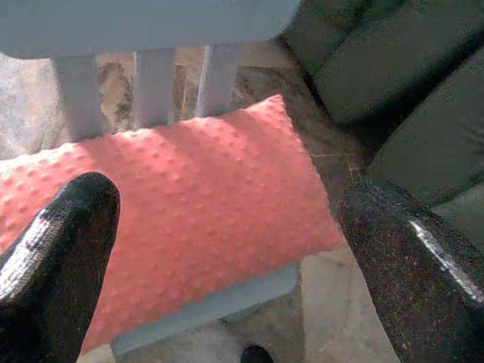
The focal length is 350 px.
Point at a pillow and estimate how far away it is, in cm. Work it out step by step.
Position in the image: (224, 205)
Edges: (123, 133), (193, 300)
Size in pixels = √((193 - 123)² + (300 - 133)²) = 181 px
Real size ≈ 21.2 cm
Distance from the camera = focal length × real size / size in pixels = 350 × 21.2 / 181 = 41.0 cm
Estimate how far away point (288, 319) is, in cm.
74.5
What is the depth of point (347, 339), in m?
0.756
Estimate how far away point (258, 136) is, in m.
0.459
